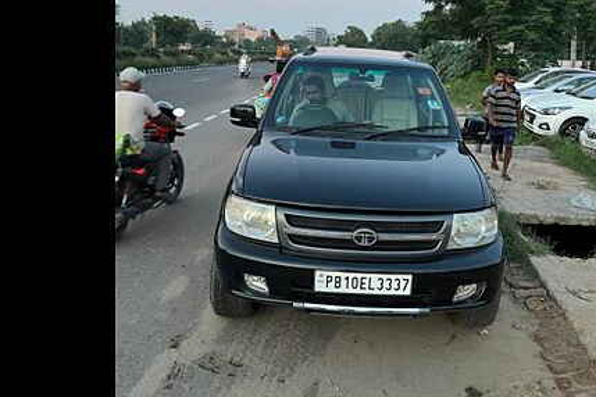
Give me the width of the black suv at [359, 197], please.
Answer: 172 cm.
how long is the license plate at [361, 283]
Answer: 51 cm.
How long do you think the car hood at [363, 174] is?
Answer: 141 cm.
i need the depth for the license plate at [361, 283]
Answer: 329 cm.
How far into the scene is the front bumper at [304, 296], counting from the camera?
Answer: 333 cm.
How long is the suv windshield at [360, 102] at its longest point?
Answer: 133 cm.
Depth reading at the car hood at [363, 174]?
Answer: 362 cm.
